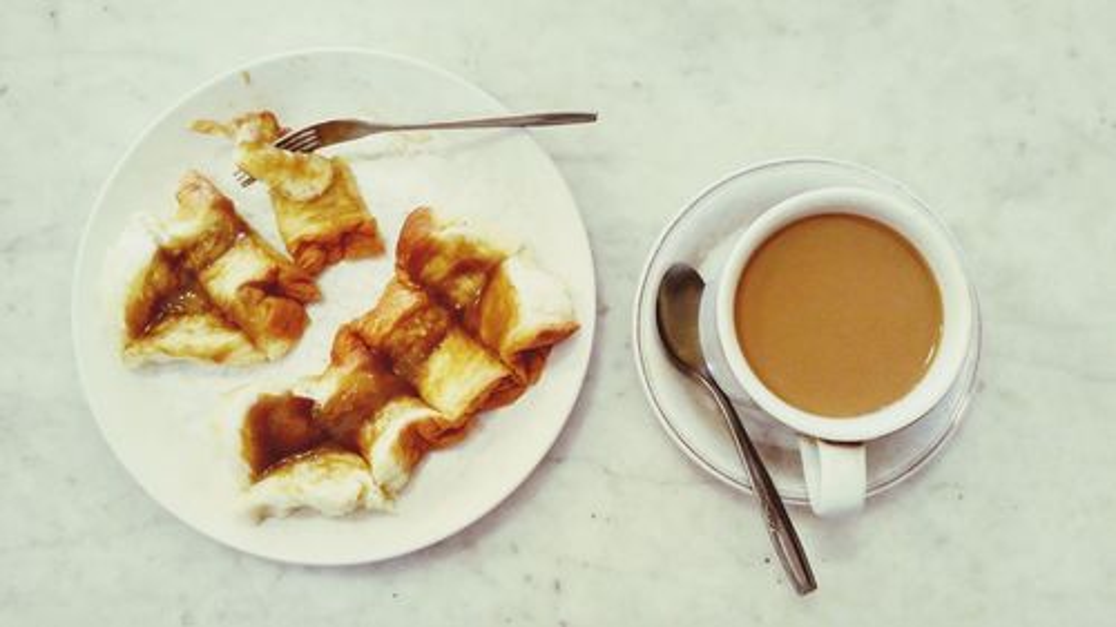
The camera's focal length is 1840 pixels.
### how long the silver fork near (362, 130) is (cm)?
Around 15.8cm long.

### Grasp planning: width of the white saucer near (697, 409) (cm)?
Looks like 14.6cm.

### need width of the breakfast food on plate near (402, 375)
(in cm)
Best guess: 6.9cm.

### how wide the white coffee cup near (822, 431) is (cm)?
It measures about 10.3cm.

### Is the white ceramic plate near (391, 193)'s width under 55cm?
yes

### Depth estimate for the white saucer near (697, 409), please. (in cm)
Approximately 78.6cm.

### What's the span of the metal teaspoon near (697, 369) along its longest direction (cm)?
14.8cm end to end.

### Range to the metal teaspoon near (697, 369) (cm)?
Around 77.6cm.

